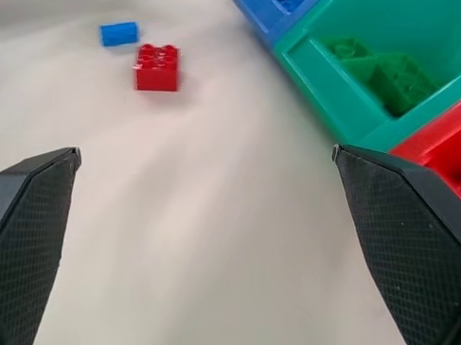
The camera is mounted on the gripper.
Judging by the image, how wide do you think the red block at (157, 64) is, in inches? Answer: Looks like 1.2 inches.
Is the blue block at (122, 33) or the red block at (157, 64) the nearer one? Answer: Looks like the red block.
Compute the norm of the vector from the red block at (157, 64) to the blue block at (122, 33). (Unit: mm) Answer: About 64 millimetres, straight-line.
